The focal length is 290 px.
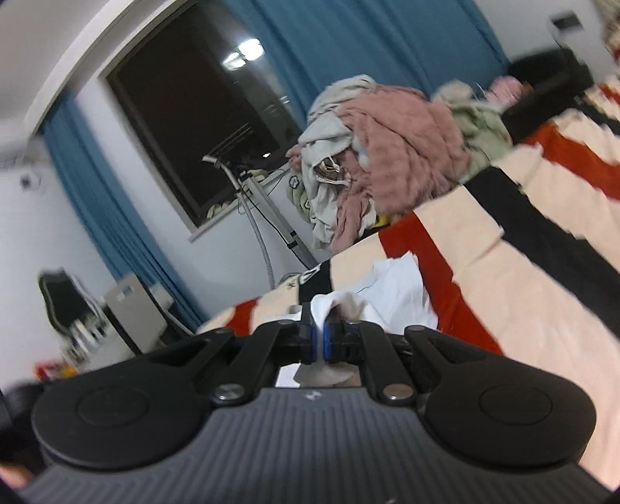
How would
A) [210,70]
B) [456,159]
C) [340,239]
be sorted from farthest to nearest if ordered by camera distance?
[210,70] → [340,239] → [456,159]

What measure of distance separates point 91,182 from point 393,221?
198.6 cm

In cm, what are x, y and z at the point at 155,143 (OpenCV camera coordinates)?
(-110.6, -67.6, 169.6)

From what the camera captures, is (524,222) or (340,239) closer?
(524,222)

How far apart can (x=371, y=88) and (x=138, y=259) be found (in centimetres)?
178.7

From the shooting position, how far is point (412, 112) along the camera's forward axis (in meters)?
1.018

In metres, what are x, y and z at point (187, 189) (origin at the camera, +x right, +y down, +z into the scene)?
(-0.874, -0.349, 1.815)

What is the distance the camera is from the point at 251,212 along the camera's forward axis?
1.597m

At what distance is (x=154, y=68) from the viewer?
4.981 ft

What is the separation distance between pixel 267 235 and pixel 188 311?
0.844m

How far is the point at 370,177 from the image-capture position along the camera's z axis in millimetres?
1047

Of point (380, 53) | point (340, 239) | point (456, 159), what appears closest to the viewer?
point (456, 159)

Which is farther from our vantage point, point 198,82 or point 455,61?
point 198,82

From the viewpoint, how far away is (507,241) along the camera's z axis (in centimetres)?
36.8

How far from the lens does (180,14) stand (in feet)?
4.485

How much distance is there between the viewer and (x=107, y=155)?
1.616 meters

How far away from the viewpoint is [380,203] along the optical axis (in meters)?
1.047

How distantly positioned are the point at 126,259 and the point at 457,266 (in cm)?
206.3

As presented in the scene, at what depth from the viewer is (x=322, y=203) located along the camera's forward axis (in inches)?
49.22

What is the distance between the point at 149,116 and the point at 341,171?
1.472 metres

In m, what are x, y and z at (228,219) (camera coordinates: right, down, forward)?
(-0.550, -0.134, 1.762)

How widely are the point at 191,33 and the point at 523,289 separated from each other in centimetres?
216.7

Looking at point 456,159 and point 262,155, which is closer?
point 456,159
